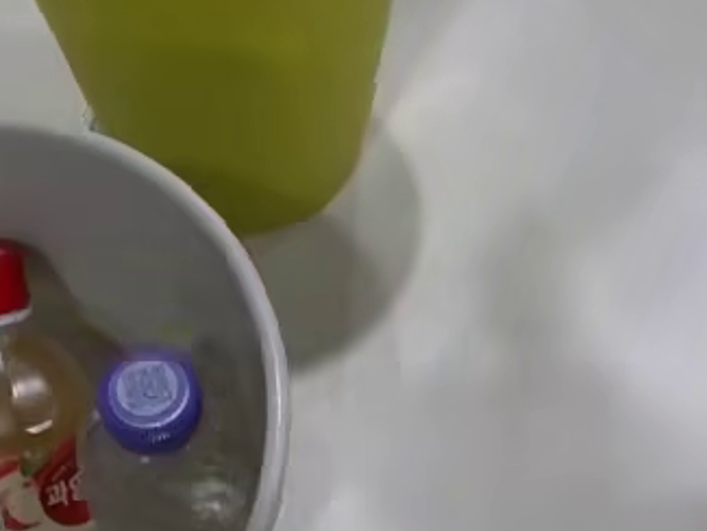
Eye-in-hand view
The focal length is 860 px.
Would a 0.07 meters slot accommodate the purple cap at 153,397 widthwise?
Yes.
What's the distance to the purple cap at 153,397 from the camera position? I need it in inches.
The camera is separated from the purple cap at 153,397 by 10.1 inches.
